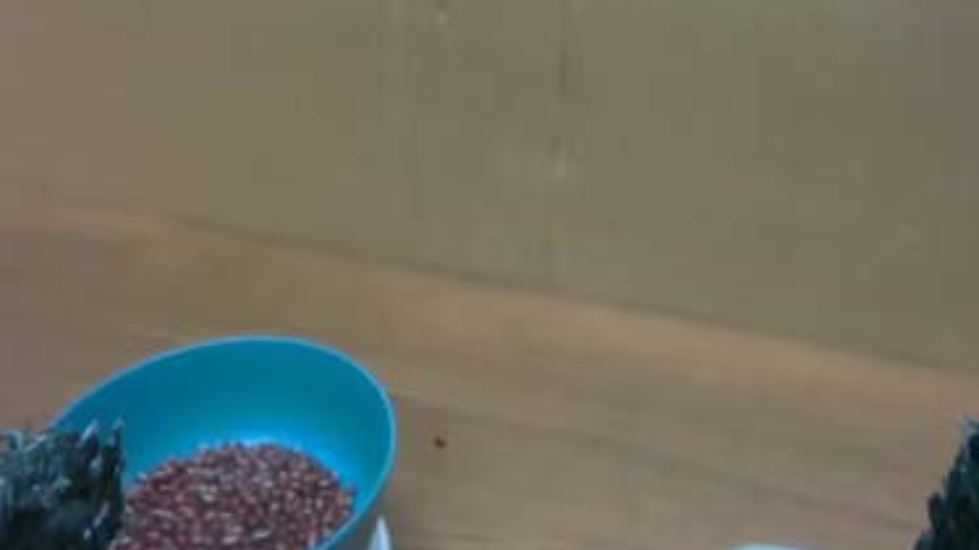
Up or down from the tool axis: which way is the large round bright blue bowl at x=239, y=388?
Down.
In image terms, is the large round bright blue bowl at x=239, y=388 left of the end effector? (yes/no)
Yes.
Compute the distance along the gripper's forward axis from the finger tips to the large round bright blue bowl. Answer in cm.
About 29.4 cm.
